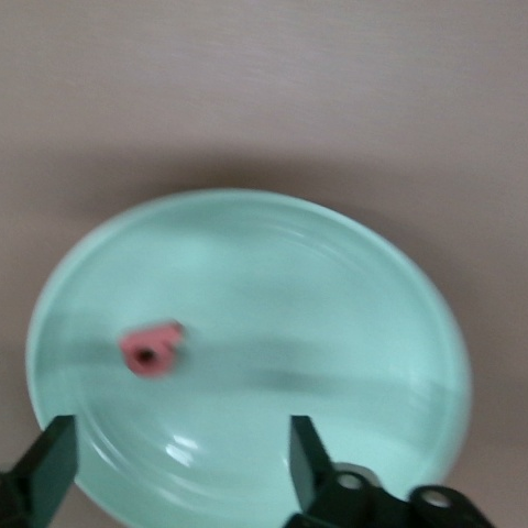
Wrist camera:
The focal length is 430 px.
Q: How far is the green plate at (308,318) from the fingertips, broken down into sideways, up-down and forward-back (inches)? Roughly is fine.
A: Right by 2 inches, up by 1 inch and forward by 2 inches.
